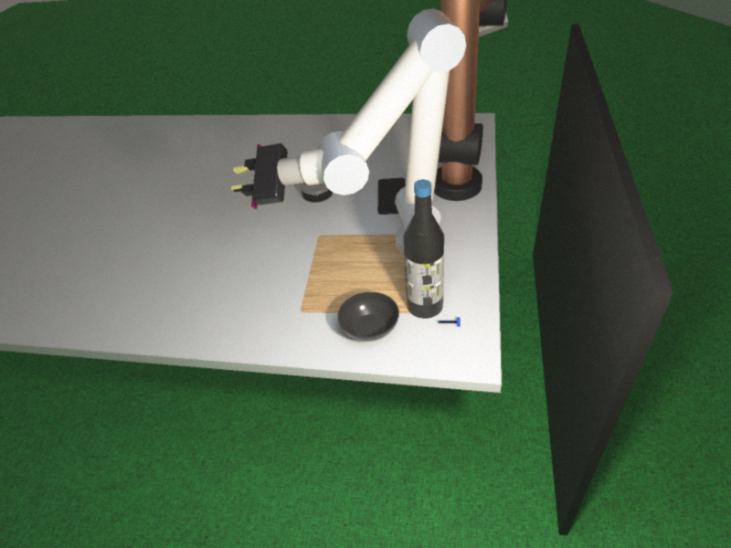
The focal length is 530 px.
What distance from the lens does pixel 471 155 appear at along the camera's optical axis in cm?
127.5

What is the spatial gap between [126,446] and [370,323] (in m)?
1.008

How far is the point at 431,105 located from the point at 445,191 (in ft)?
1.264

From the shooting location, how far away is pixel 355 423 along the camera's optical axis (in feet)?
5.266

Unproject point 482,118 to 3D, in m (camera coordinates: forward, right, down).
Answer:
(1.669, 0.366, -0.490)

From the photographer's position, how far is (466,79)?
1156 millimetres

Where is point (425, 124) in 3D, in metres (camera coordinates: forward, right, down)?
(1.015, 0.114, -0.286)

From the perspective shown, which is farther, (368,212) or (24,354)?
(24,354)

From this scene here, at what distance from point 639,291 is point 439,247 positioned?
331 mm

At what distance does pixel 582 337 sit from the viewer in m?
1.171

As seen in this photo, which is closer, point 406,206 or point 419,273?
point 419,273

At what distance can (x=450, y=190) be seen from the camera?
52.90 inches

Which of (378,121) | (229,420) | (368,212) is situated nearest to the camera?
(378,121)

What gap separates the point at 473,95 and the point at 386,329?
1.867 ft

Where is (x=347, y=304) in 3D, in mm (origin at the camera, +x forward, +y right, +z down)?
(1085, -36, 63)

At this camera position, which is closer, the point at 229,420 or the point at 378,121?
the point at 378,121

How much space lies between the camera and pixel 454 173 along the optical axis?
4.385ft

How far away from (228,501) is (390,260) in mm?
826

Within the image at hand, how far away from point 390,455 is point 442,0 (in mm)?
1164

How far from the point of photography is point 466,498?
141.2 cm

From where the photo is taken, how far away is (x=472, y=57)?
44.27 inches

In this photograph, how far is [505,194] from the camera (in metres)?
2.376

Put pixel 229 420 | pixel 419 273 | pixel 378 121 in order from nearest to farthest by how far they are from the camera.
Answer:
pixel 378 121 < pixel 419 273 < pixel 229 420
